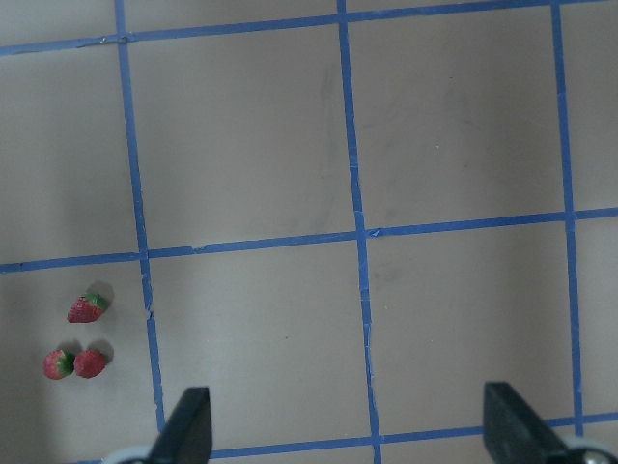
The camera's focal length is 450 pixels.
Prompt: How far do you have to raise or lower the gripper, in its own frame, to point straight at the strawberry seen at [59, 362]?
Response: down by 11.3 centimeters

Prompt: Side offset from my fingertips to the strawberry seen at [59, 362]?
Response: left by 28.6 centimeters

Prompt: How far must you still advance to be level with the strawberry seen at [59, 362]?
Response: around 30.8 centimeters

